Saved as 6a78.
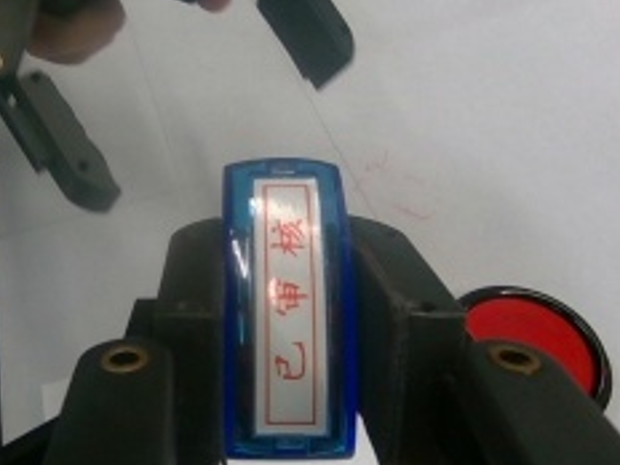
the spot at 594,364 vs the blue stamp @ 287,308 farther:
the spot at 594,364
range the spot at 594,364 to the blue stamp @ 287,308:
210 millimetres
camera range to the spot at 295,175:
97 millimetres
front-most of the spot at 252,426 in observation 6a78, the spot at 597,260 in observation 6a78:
the spot at 252,426 in observation 6a78
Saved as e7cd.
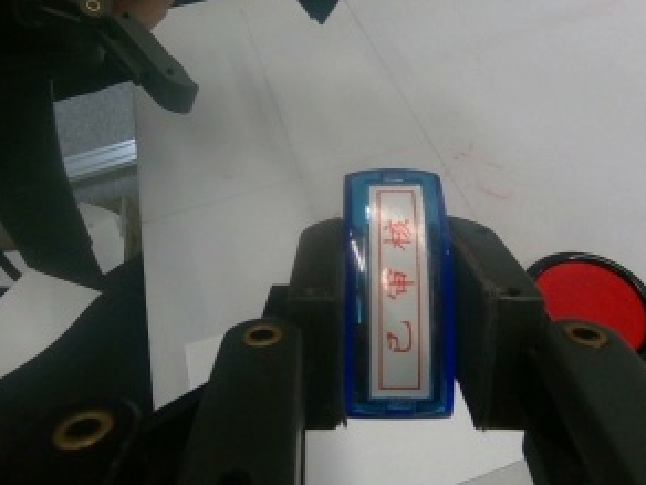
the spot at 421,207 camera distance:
94 millimetres
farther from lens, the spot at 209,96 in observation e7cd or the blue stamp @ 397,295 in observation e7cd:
the spot at 209,96 in observation e7cd
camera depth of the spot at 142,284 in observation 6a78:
283 millimetres
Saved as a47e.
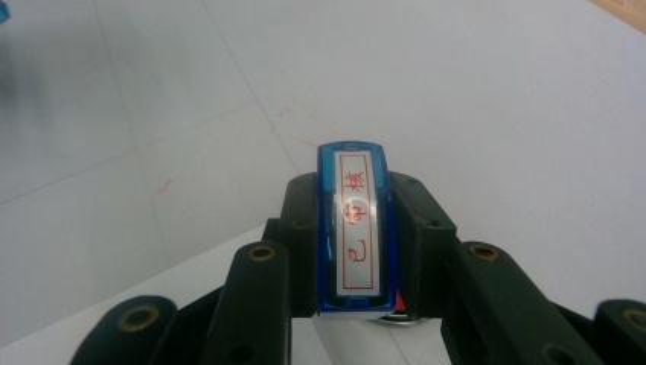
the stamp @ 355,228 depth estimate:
87 millimetres
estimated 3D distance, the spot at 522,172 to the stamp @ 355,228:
170 millimetres
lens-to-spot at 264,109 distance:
243 millimetres
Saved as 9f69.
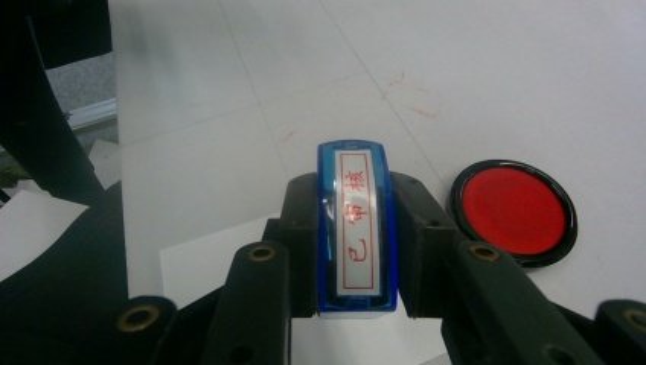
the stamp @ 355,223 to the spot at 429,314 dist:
28 millimetres
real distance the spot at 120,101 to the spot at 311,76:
155 millimetres
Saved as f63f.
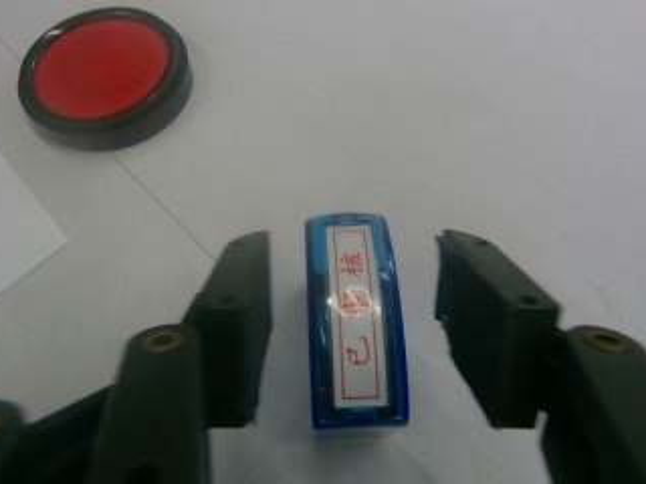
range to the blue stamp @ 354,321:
104 millimetres
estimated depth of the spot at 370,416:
102 millimetres
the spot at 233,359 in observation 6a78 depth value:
87 millimetres
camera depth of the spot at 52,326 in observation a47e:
176 millimetres
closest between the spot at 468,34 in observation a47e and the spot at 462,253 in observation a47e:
the spot at 462,253 in observation a47e
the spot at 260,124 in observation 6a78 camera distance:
353 millimetres
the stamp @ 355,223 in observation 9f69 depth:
86 millimetres
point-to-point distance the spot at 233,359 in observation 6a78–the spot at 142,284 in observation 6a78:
210 millimetres
